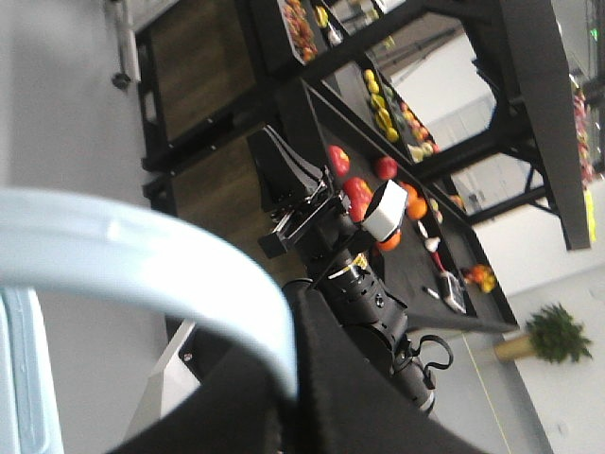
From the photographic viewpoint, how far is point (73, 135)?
5.288ft

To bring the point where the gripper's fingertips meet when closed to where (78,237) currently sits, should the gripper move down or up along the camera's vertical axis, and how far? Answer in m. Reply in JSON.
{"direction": "up", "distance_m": 0.026}

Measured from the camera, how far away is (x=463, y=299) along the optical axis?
2.329 meters

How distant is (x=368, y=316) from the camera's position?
17.54 inches

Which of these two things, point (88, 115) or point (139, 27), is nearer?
point (88, 115)

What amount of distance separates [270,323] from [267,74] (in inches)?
61.04

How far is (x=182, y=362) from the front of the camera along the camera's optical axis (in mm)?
542

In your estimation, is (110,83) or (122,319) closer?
(122,319)

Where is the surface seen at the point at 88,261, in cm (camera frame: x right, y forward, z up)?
(-2.6, 5.9, -0.7)

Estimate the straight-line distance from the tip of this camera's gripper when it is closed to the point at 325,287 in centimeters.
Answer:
33.4

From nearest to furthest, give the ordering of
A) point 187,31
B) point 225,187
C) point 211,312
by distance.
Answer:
point 211,312 < point 225,187 < point 187,31

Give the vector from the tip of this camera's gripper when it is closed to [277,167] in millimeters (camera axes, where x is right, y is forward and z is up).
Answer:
(-14, 308, 68)

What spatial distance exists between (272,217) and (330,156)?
3.299 feet

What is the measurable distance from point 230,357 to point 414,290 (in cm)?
179.4

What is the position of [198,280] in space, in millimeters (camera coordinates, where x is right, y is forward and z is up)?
(-13, 67, -10)

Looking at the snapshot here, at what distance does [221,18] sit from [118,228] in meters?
1.883

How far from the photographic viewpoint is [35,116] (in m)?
1.510

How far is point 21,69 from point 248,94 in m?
0.743

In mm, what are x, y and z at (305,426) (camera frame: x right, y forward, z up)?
(2, 84, -39)

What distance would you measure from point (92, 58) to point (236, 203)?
0.912m

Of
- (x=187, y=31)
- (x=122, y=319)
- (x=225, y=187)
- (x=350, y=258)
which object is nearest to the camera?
(x=350, y=258)

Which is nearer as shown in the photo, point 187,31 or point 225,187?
point 225,187

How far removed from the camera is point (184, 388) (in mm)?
455

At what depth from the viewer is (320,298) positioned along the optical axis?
109mm

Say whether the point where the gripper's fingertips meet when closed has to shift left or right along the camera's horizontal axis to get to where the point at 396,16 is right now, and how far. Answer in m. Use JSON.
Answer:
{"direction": "right", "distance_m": 0.297}

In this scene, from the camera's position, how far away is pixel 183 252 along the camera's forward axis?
66 millimetres

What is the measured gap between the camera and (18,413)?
0.966 feet
